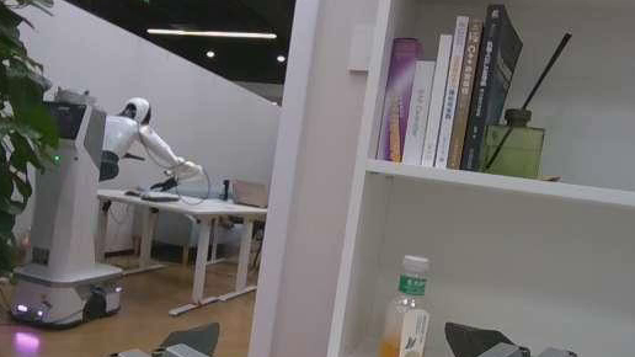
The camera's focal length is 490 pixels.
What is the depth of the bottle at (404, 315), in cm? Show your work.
Physical span ~ 6.5 cm
Edge pixels: (386, 312), (429, 319)
Span in the image = sqrt((429 - 386)**2 + (319 - 312)**2) = 44 px
Distance = focal length * physical span / span in the image = 490 * 6.5 / 44 = 72.4 cm
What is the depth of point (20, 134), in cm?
207.3
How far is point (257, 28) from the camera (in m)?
6.069
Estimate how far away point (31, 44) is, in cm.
345.8
